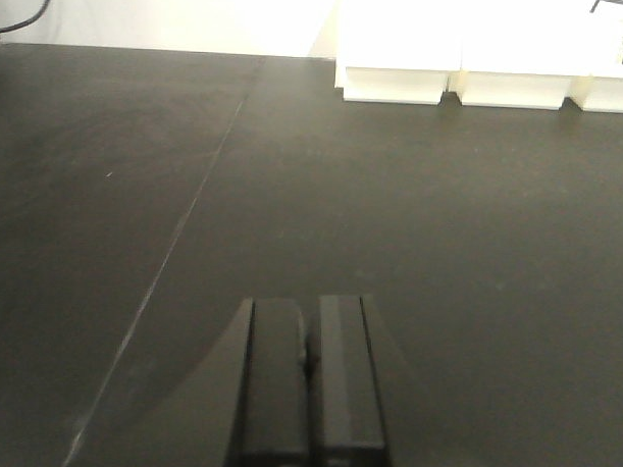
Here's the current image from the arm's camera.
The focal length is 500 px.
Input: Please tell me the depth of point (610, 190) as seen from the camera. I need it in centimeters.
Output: 49
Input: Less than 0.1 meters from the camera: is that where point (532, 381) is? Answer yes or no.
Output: no
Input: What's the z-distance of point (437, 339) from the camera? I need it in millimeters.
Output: 320
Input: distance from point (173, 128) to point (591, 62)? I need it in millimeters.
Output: 511
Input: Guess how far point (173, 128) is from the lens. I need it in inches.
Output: 23
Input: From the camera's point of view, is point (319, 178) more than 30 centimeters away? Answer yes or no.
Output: yes
